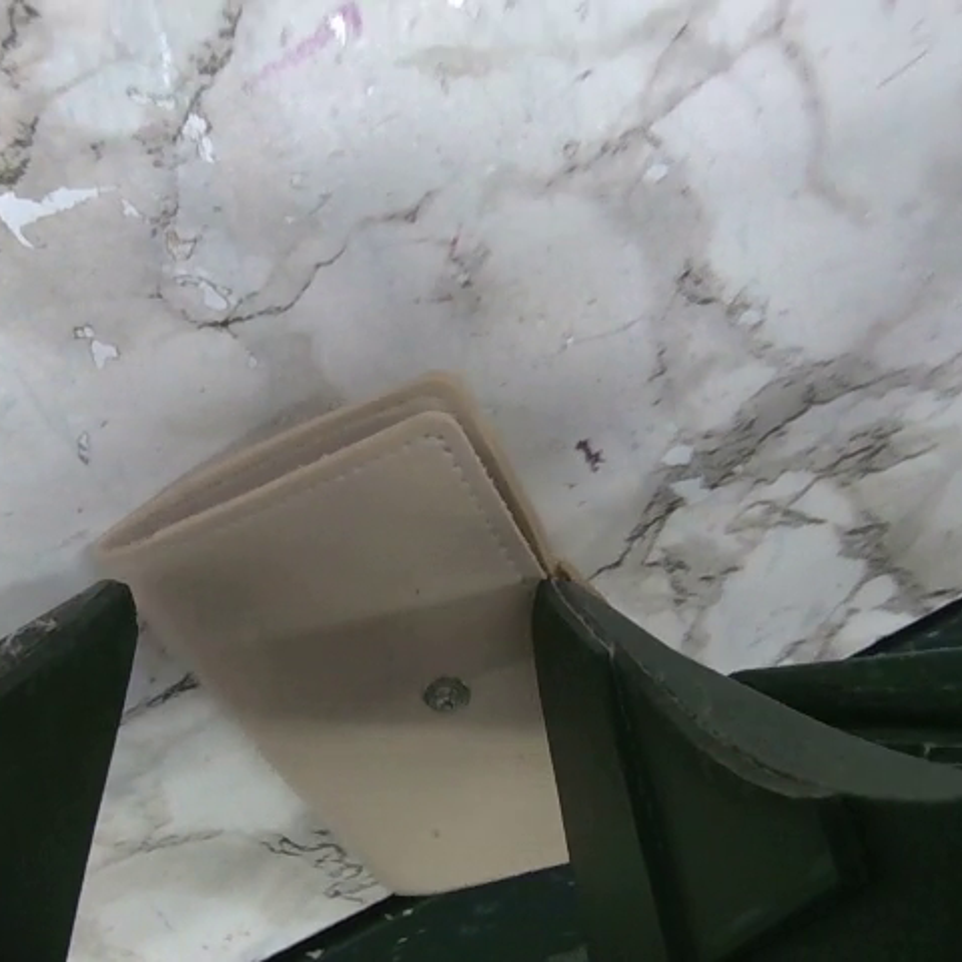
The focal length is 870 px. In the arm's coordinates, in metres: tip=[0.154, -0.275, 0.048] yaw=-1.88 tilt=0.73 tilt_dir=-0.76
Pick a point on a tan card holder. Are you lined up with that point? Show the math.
Tan card holder: at (331, 566)
Spot straight below the gripper: (331, 594)
Gap right in the picture ≈ 0.000 m
Gap up in the picture ≈ 0.005 m
Picture right, in the arm's axes = (cos(yaw), sin(yaw)) = (cos(-1.88), sin(-1.88)) = (-0.304, -0.953)
Picture up, in the arm's axes = (-sin(yaw), cos(yaw)) = (0.953, -0.304)
Move = gap right · picture right + gap up · picture up = 0.000 · (-0.304, -0.953) + 0.005 · (0.953, -0.304) = (0.005, -0.002) m
Target = tip + move = (0.154, -0.275) + (0.005, -0.002) = (0.159, -0.277) m
Distance to move = √(0.005² + (-0.002)²) = 0.005 m
Lined up (within 0.02 m)? 0.005 < 0.02, so yes
